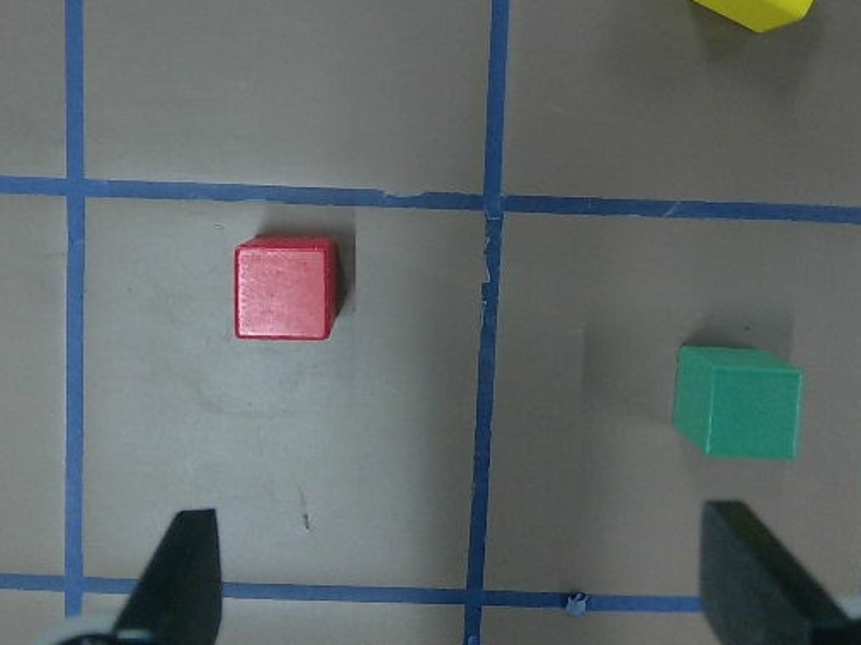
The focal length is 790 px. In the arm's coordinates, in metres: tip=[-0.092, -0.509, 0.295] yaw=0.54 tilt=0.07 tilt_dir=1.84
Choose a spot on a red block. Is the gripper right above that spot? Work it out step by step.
Red block: at (288, 274)
Spot straight below the gripper: (409, 313)
Error right in the image ≈ -0.064 m
Error up in the image ≈ 0.029 m
Image right, in the arm's axes = (cos(yaw), sin(yaw)) = (cos(0.54), sin(0.54)) = (0.858, 0.514)
Image up, in the arm's axes = (-sin(yaw), cos(yaw)) = (-0.514, 0.858)
Move = error right × image right + error up × image up = -0.064 × (0.858, 0.514) + 0.029 × (-0.514, 0.858) = (-0.070, -0.008) m
New position = tip + move = (-0.092, -0.509) + (-0.070, -0.008) = (-0.162, -0.517) m
Distance to move = √((-0.070)² + (-0.008)²) = 0.070 m
Lined up (within 0.02 m)? 0.070 ≥ 0.02, so no
